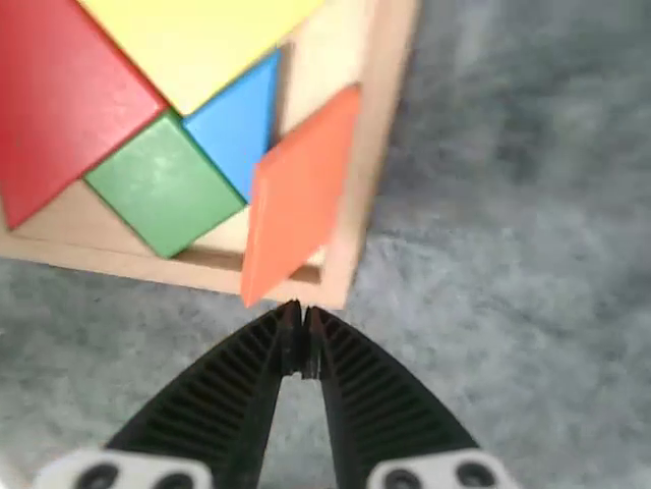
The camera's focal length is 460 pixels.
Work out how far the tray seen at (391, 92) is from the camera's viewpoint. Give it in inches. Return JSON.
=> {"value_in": 5.0}
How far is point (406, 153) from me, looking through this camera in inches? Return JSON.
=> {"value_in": 5.8}
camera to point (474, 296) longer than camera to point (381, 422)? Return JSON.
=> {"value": true}
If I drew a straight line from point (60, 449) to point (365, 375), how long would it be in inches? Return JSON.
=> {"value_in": 8.0}
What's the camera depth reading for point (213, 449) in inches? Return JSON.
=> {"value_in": 3.1}
